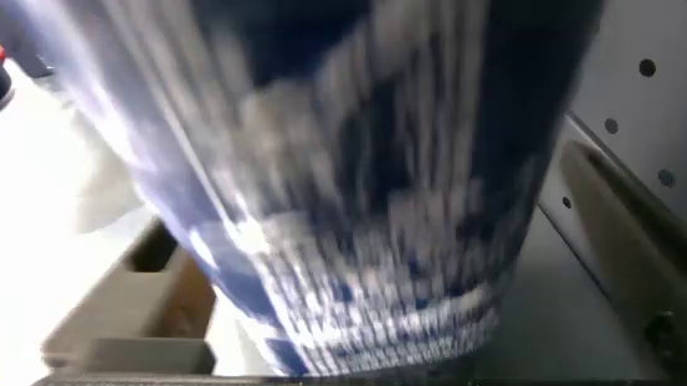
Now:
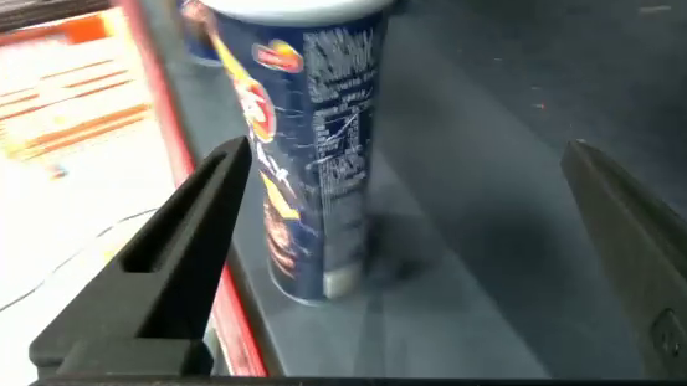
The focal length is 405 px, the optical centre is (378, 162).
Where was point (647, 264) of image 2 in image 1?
on the gripper
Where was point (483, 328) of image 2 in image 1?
out of view
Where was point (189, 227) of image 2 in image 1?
on the gripper
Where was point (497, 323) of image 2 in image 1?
out of view
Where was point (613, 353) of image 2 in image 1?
out of view
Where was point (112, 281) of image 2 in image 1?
on the gripper
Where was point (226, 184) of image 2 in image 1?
on the gripper
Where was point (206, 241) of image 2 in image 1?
on the gripper
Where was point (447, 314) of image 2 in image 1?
out of view
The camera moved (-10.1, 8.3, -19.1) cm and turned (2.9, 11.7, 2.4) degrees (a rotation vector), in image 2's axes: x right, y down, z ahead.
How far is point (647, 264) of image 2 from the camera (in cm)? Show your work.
Same point in image 1: it moves with the camera, so can't triangulate
Depth by eye ≈ 8.4 cm
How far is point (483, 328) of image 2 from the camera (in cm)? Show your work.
Same point in image 1: out of view, so can't triangulate
Depth by eye ≈ 27.3 cm
